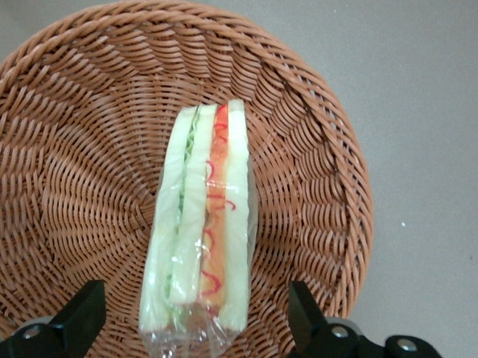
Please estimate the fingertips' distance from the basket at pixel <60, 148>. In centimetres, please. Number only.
17.1
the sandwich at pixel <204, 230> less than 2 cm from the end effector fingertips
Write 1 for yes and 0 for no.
0
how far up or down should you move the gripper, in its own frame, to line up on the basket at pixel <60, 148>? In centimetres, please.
6.6 up
